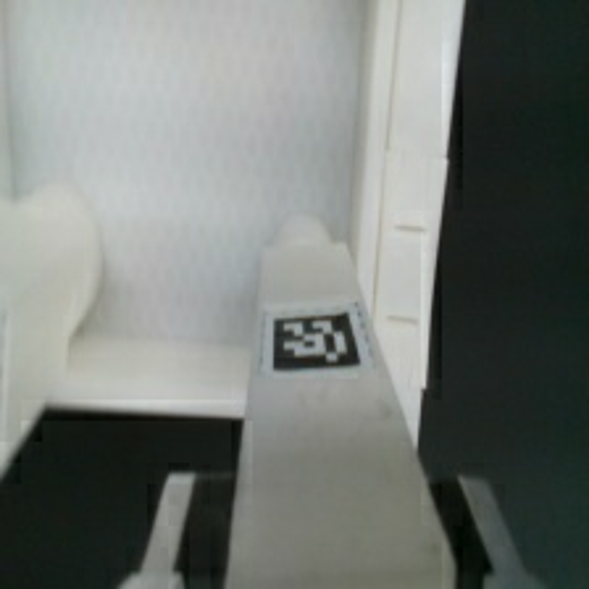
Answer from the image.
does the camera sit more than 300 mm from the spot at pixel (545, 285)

No

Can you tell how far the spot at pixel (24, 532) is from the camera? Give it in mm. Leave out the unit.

204

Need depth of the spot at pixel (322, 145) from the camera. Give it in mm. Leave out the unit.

170

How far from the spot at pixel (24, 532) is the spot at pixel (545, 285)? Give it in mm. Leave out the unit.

253

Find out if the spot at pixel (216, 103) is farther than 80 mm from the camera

Yes

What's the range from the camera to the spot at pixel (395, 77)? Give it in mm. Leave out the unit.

141

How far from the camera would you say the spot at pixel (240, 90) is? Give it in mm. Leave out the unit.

167

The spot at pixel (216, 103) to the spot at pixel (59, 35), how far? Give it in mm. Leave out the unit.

62

